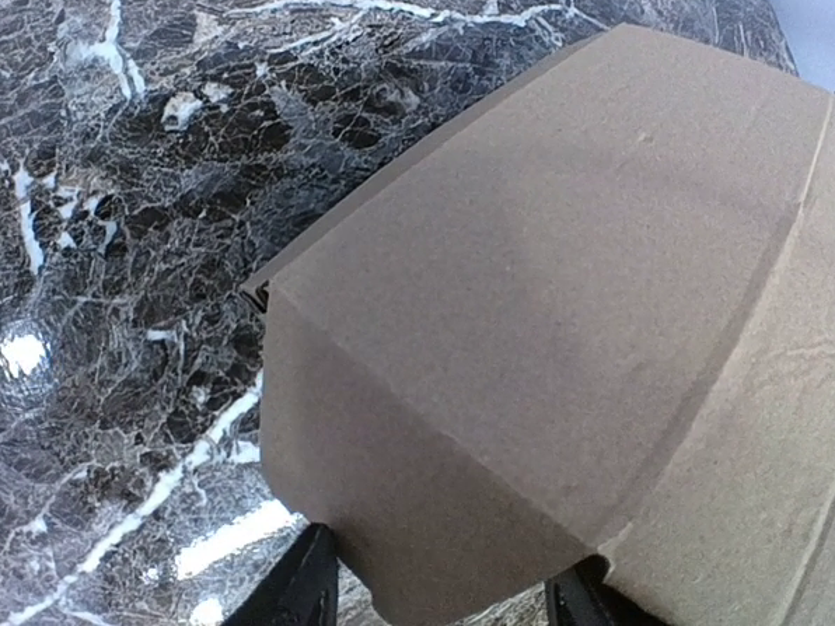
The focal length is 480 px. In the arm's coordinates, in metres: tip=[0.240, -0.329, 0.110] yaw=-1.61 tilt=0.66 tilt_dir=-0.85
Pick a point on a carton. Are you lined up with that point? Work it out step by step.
Carton: at (593, 325)
Spot straight below the gripper: (447, 546)
Gap right in the picture ≈ 0.021 m
Gap up in the picture ≈ 0.048 m
Picture right, in the arm's axes = (cos(yaw), sin(yaw)) = (cos(-1.61), sin(-1.61)) = (-0.039, -0.999)
Picture up, in the arm's axes = (-sin(yaw), cos(yaw)) = (0.999, -0.039)
Move = gap right × picture right + gap up × picture up = 0.021 × (-0.039, -0.999) + 0.048 × (0.999, -0.039) = (0.047, -0.023) m
Target = tip + move = (0.240, -0.329) + (0.047, -0.023) = (0.287, -0.352) m
Distance to move = √(0.047² + (-0.023)²) = 0.052 m
Lined up (within 0.02 m)? 0.052 ≥ 0.02, so no
